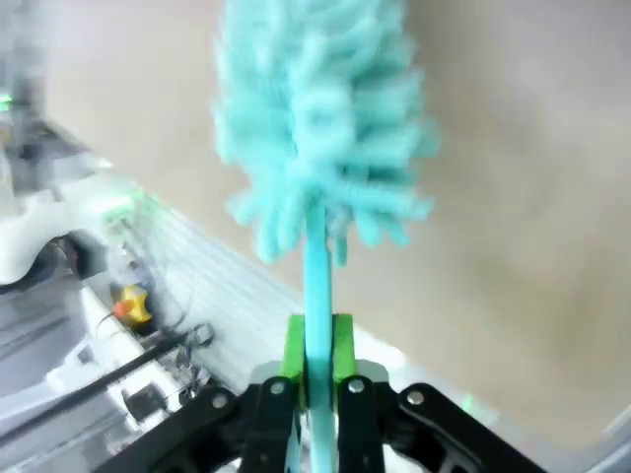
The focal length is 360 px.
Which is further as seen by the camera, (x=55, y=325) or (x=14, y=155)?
(x=55, y=325)

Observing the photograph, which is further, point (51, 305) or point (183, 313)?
point (51, 305)

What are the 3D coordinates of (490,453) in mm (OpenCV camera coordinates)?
(43, 52, 69)

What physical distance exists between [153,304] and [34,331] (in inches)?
150.18

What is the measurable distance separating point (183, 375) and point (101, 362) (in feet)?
1.308

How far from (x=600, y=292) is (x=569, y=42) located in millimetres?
194

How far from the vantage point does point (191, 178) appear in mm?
427

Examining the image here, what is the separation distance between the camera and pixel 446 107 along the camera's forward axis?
0.248 metres

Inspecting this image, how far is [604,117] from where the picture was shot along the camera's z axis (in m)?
0.183

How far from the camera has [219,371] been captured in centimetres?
79.7

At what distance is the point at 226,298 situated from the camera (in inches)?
27.12

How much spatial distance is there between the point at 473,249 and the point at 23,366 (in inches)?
173.56

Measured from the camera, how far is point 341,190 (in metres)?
0.108

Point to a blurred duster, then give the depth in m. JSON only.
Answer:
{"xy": [320, 127], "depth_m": 0.103}

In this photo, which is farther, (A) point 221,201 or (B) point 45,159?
(B) point 45,159

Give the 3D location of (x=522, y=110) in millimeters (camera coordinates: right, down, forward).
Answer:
(151, -98, 218)

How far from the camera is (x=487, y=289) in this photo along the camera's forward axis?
27.5 cm

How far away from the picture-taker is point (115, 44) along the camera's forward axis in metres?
0.447
